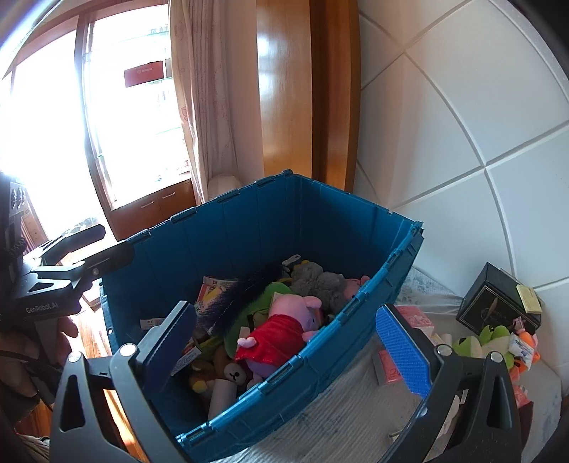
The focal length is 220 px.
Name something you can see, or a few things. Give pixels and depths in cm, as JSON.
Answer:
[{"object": "white cloth", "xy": [349, 413], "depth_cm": 36.4}]

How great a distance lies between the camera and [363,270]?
57.1 cm

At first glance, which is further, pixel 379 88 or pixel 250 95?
pixel 250 95

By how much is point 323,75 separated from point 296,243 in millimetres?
595

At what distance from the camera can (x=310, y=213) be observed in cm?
64.2

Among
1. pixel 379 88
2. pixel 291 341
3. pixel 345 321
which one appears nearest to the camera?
pixel 345 321

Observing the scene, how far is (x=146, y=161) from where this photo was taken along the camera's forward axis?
1.307m

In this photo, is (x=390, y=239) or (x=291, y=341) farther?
(x=390, y=239)

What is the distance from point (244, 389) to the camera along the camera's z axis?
1.183ft

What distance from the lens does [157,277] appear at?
44.2 centimetres

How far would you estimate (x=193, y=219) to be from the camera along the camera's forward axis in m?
0.466

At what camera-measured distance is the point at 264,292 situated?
0.488 meters

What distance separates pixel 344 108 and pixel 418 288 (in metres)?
0.648

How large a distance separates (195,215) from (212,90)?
3.767ft

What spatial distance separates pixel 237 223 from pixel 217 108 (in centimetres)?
111.1

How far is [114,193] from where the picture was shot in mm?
1235

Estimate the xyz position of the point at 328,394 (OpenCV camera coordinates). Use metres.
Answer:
(0.103, 0.355, 0.409)

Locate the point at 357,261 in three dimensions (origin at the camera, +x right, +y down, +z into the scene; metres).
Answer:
(0.200, 0.056, 0.576)
